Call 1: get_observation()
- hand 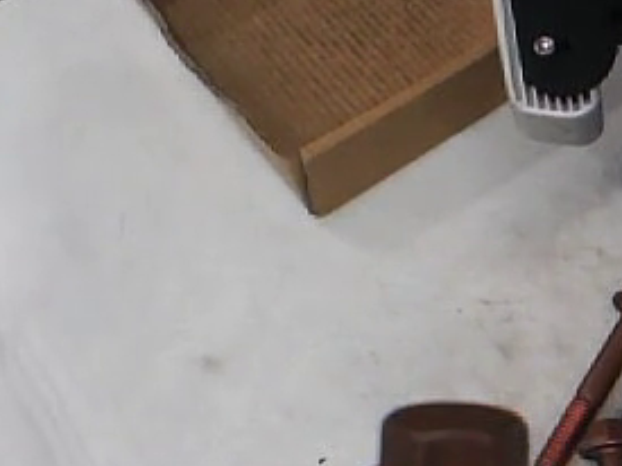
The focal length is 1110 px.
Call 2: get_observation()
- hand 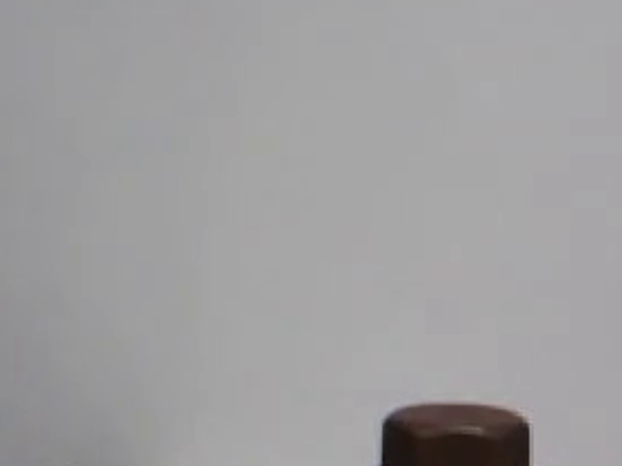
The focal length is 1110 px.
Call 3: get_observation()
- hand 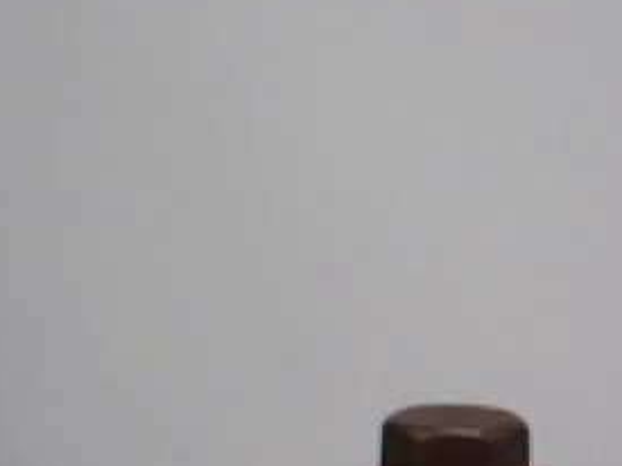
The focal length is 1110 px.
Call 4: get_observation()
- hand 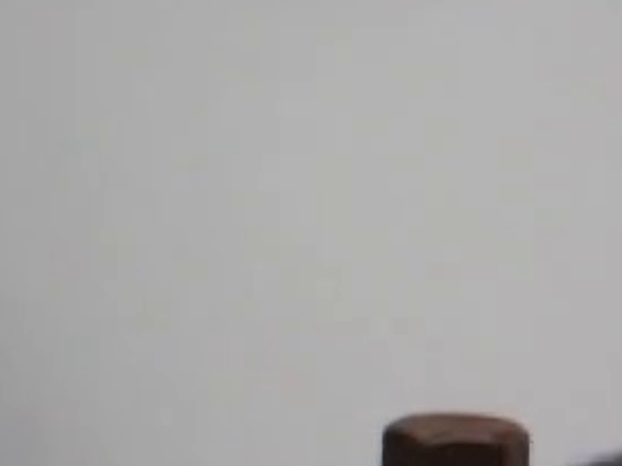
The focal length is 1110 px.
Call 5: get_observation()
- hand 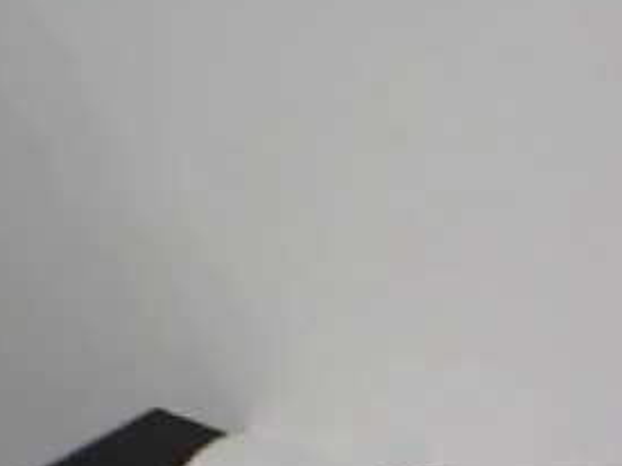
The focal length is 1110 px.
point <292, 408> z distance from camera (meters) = 0.765
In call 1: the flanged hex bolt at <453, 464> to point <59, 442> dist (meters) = 0.293
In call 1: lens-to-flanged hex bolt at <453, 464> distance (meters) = 0.111
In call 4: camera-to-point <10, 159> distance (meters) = 0.568
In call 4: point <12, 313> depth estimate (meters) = 0.559
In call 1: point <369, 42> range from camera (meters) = 0.455
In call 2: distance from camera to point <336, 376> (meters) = 0.671
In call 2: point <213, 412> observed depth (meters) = 0.718
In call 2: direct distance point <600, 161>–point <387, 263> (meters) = 0.138
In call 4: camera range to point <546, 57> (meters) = 0.567
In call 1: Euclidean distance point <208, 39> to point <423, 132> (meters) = 0.107
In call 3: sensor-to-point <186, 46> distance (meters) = 0.650
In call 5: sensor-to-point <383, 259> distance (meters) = 0.699
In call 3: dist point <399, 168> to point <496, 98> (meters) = 0.067
